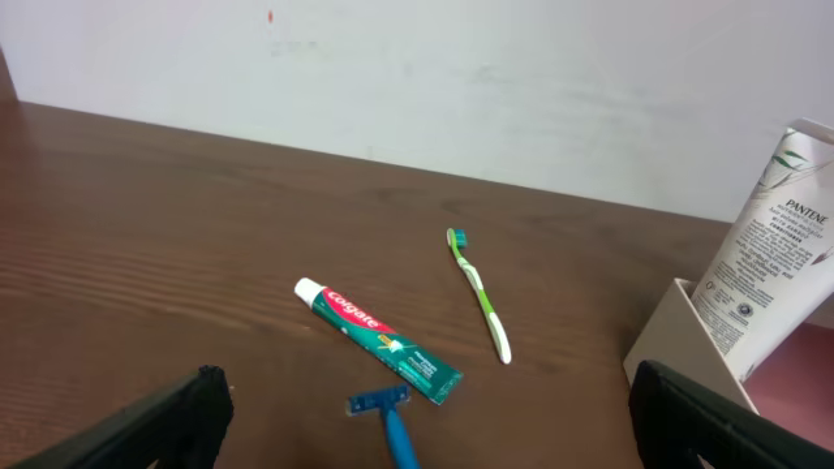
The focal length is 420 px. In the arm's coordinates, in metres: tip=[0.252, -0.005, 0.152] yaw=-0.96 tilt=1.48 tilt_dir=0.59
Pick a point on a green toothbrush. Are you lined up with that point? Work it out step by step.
Green toothbrush: at (456, 236)
Spot straight below the gripper: below the image
Offset right in the image ~ 0.069 m
Offset up in the image ~ 0.323 m
Image right, in the arm's axes = (cos(yaw), sin(yaw)) = (cos(-0.96), sin(-0.96)) = (0.574, -0.819)
Image up, in the arm's axes = (-sin(yaw), cos(yaw)) = (0.819, 0.574)
Move = offset right * image right + offset up * image up = 0.069 * (0.574, -0.819) + 0.323 * (0.819, 0.574) = (0.304, 0.129) m
New position = tip + move = (0.252, -0.005) + (0.304, 0.129) = (0.556, 0.124) m
Distance to move = sqrt(0.304**2 + 0.129**2) = 0.330 m
Lined up (within 0.02 m)? 0.330 >= 0.02, so no
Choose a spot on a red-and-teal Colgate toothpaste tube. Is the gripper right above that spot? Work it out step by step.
Red-and-teal Colgate toothpaste tube: at (433, 377)
Spot straight below the gripper: below the image
Offset right in the image ~ 0.039 m
Offset up in the image ~ 0.134 m
Image right, in the arm's axes = (cos(yaw), sin(yaw)) = (cos(-0.96), sin(-0.96)) = (0.574, -0.819)
Image up, in the arm's axes = (-sin(yaw), cos(yaw)) = (0.819, 0.574)
Move = offset right * image right + offset up * image up = 0.039 * (0.574, -0.819) + 0.134 * (0.819, 0.574) = (0.132, 0.045) m
New position = tip + move = (0.252, -0.005) + (0.132, 0.045) = (0.384, 0.040) m
Distance to move = sqrt(0.132**2 + 0.045**2) = 0.139 m
Lined up (within 0.02 m)? 0.139 >= 0.02, so no
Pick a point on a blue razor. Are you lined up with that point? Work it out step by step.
Blue razor: at (383, 399)
Spot straight below the gripper: below the image
Offset right in the image ~ 0.007 m
Offset up in the image ~ 0.118 m
Image right, in the arm's axes = (cos(yaw), sin(yaw)) = (cos(-0.96), sin(-0.96)) = (0.574, -0.819)
Image up, in the arm's axes = (-sin(yaw), cos(yaw)) = (0.819, 0.574)
Move = offset right * image right + offset up * image up = 0.007 * (0.574, -0.819) + 0.118 * (0.819, 0.574) = (0.101, 0.062) m
New position = tip + move = (0.252, -0.005) + (0.101, 0.062) = (0.353, 0.057) m
Distance to move = sqrt(0.101**2 + 0.062**2) = 0.119 m
Lined up (within 0.02 m)? 0.119 >= 0.02, so no
